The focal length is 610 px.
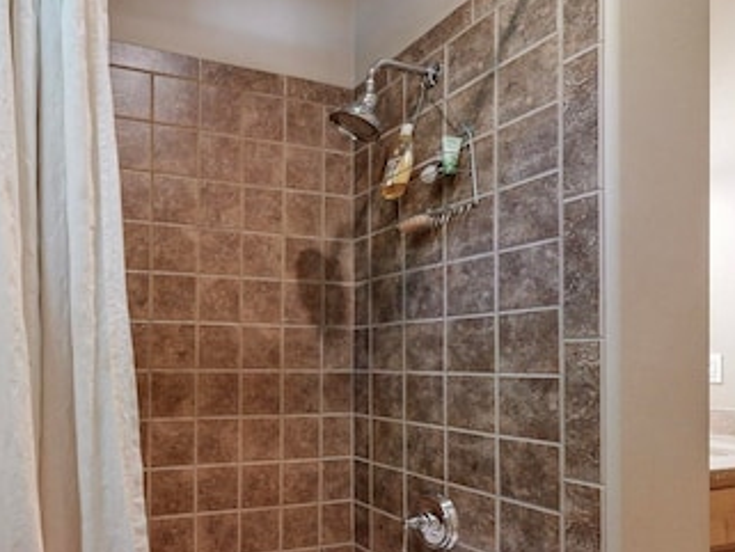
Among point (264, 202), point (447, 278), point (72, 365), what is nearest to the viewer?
point (72, 365)

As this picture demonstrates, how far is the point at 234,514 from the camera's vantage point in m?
1.68

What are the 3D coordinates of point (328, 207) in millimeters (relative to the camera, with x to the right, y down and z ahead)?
(-134, -206, 1969)

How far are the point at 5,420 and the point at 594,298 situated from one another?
1.01 meters

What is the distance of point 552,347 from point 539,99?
51 centimetres

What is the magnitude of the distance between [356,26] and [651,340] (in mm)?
1426

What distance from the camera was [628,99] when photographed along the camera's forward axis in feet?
3.95

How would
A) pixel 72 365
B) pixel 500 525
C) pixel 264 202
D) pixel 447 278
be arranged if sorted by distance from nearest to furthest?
pixel 72 365 → pixel 500 525 → pixel 447 278 → pixel 264 202

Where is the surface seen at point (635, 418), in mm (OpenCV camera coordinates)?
(478, 264, 1125)

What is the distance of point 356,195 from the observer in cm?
201

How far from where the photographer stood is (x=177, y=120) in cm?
176

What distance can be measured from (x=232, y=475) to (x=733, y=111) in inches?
92.9

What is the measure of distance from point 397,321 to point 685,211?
766mm

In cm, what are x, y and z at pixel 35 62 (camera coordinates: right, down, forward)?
(-51, -32, 92)

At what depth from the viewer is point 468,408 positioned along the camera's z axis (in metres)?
1.45

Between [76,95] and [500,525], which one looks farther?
[500,525]

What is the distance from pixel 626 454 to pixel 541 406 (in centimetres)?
19

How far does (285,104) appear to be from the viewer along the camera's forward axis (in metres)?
1.94

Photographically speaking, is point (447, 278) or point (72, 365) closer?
point (72, 365)

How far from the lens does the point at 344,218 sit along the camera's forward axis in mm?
1998

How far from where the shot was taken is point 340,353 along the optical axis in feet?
6.32

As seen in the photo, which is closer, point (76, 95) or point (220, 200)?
point (76, 95)

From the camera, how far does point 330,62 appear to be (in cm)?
205
